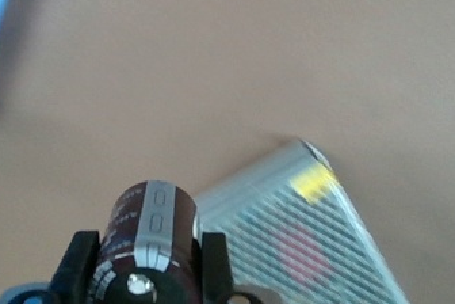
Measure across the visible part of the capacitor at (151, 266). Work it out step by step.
Actual span ≈ 2.6 cm
Edges: (96, 266), (198, 266)
Apparent span = 198 − 96 = 102 px
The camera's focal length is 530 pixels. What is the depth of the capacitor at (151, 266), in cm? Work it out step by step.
Distance = focal length × actual span ÷ apparent span = 530 × 2.6 ÷ 102 = 13.5 cm
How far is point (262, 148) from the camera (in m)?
0.34
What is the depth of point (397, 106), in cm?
33.2
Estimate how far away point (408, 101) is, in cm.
33.2
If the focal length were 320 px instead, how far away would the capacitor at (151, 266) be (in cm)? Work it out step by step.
Distance = focal length × actual span ÷ apparent span = 320 × 2.6 ÷ 102 = 8.2 cm
